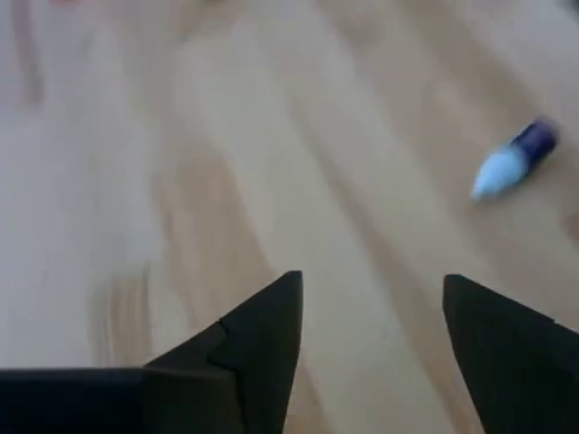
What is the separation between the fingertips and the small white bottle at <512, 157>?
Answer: 111 mm
